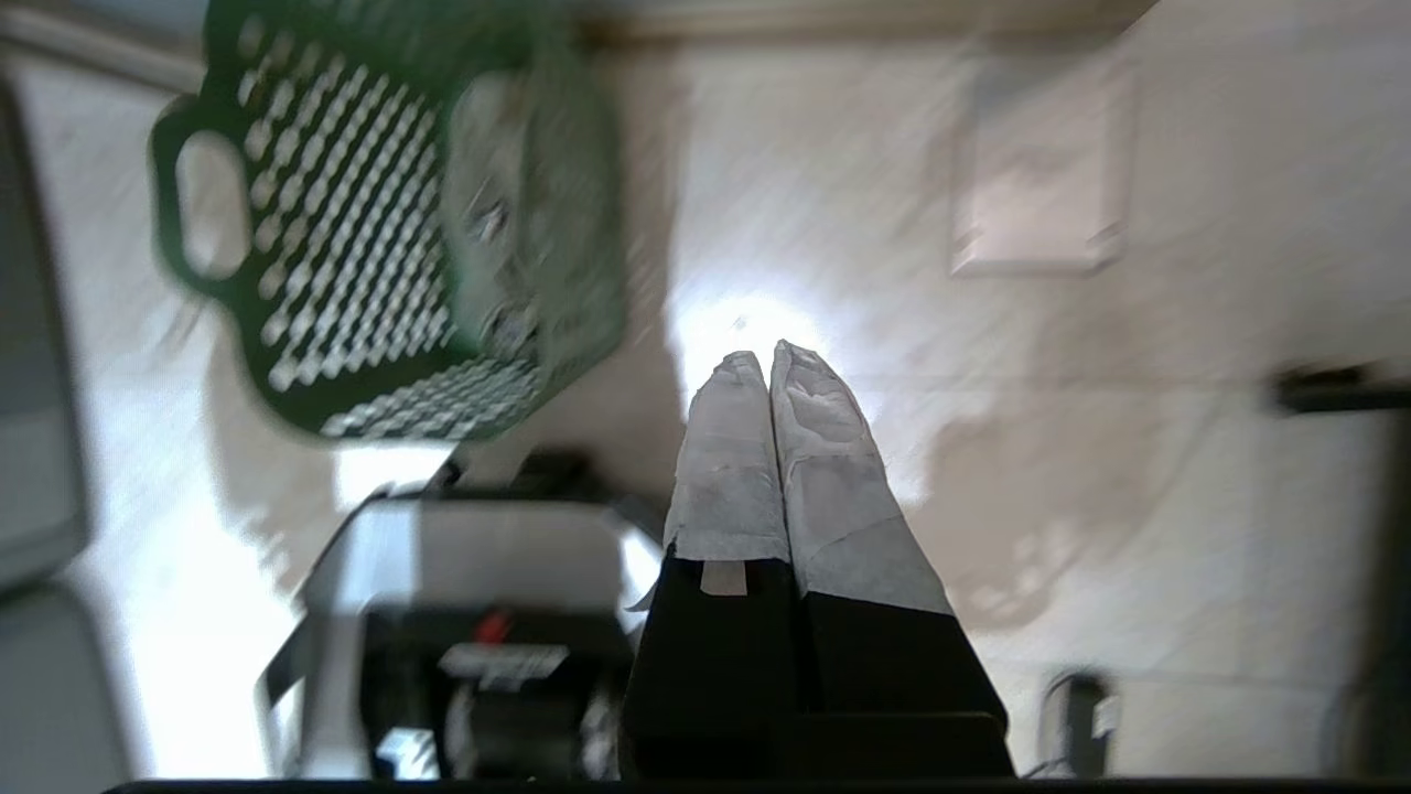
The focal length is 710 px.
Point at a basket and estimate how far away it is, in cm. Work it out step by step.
Position in the image: (330, 277)
Opposite edges: (153, 222), (621, 222)
Size in the image = 621 − 153 = 468 px
True size ≈ 43.0 cm
Distance from the camera = focal length × true size ÷ size in the image = 710 × 43.0 ÷ 468 = 65.2 cm
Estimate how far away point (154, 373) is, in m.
1.005
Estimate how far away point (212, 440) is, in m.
1.008
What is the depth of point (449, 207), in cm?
82.3
